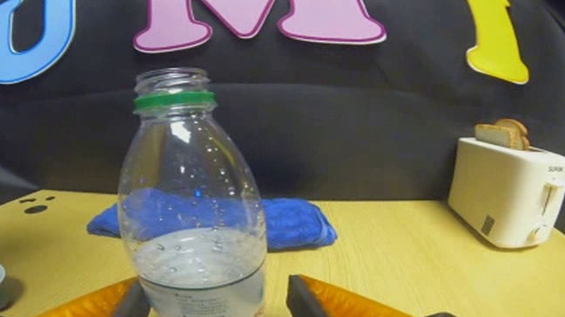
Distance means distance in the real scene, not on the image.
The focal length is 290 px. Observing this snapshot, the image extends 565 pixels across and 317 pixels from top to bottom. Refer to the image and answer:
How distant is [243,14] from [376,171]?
38.0cm

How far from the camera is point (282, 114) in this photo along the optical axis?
1.568ft

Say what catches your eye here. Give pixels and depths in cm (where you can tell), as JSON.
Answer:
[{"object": "white toaster", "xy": [505, 191]}, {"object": "blue cloth", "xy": [282, 219], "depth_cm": 38.5}, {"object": "table", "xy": [426, 271], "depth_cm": 29.2}, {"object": "bottle", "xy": [196, 227], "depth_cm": 10.6}]

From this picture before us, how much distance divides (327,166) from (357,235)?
162mm

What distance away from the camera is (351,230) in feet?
1.337

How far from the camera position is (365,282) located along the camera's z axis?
27.5 centimetres

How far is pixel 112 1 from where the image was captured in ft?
1.333

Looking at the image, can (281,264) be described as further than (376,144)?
No

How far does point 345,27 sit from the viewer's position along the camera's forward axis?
0.433 meters

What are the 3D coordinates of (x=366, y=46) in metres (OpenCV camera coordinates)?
(0.151, -0.217, 0.447)

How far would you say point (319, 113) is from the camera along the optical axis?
1.576 feet

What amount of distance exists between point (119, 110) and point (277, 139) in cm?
29.7

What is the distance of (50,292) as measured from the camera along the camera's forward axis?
20.0 cm

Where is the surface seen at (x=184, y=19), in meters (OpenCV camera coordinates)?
(-0.143, -0.273, 0.417)

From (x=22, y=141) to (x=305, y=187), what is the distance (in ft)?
1.974

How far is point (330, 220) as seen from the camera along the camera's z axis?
446 millimetres

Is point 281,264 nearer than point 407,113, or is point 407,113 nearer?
point 281,264

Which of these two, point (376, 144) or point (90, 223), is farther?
point (376, 144)
